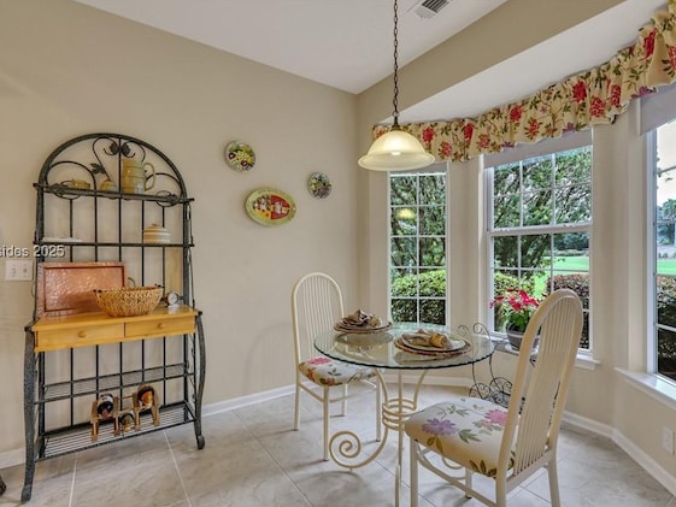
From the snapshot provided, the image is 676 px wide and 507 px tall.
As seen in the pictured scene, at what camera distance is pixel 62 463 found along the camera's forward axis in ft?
6.90

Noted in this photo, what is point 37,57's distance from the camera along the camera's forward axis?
2.17m

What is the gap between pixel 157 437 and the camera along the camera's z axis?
2362mm

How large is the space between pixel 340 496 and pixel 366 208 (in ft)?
7.47

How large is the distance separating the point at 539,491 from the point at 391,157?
1.86m

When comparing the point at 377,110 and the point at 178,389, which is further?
the point at 377,110

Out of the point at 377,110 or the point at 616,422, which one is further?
the point at 377,110

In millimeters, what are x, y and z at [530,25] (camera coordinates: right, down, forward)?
(1103, -1299, 2014)

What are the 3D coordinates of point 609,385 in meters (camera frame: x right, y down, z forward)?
(1.73, 0.84, 2.22)

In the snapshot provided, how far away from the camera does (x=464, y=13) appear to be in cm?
226

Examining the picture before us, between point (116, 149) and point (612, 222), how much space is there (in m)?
3.17

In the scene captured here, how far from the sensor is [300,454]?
2.13m

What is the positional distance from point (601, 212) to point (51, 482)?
3.50 metres

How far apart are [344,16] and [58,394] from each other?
2791mm

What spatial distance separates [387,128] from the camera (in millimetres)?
3166

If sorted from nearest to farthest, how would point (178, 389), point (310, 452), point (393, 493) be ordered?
point (393, 493) < point (310, 452) < point (178, 389)

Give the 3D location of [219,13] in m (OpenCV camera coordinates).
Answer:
(-0.74, -1.51, 2.33)

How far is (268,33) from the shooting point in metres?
2.51

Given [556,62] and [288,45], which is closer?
[556,62]

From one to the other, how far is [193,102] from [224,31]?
52 cm

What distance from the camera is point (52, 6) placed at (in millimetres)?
2202

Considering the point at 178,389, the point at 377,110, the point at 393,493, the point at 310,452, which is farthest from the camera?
the point at 377,110

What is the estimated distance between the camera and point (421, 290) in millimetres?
3308
